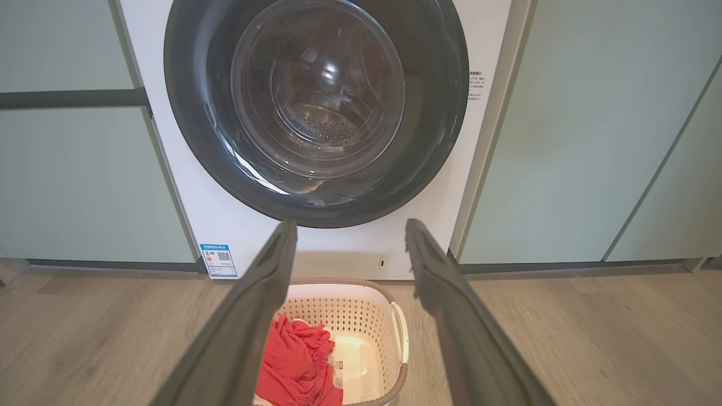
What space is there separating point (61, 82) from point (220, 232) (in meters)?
0.39

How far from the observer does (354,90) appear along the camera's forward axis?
0.49 m

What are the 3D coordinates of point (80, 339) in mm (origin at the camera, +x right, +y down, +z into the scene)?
(-635, 329, 597)

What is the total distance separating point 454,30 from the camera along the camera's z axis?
392mm

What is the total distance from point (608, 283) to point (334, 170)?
2.818 ft

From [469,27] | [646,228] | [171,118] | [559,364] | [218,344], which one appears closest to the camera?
[218,344]

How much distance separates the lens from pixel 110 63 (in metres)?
0.44

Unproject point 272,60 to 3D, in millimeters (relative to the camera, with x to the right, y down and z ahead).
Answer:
(-145, -226, 461)

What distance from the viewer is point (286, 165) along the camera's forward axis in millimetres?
555

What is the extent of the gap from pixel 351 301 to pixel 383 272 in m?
0.16

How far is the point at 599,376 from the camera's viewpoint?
547 millimetres

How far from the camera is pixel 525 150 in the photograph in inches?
21.43

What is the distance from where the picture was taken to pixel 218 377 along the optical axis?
0.06m

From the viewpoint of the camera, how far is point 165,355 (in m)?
0.57

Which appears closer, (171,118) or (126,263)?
(171,118)

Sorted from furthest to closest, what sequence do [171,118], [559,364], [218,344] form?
[559,364]
[171,118]
[218,344]

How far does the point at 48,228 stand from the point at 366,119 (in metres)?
0.79

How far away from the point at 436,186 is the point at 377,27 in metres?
0.31

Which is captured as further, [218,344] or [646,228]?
[646,228]

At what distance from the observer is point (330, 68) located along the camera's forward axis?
0.47 m

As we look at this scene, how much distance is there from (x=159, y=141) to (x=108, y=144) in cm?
10.2

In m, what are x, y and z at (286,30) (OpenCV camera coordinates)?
(-0.116, -0.263, 0.438)

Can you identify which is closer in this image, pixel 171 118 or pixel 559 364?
pixel 171 118
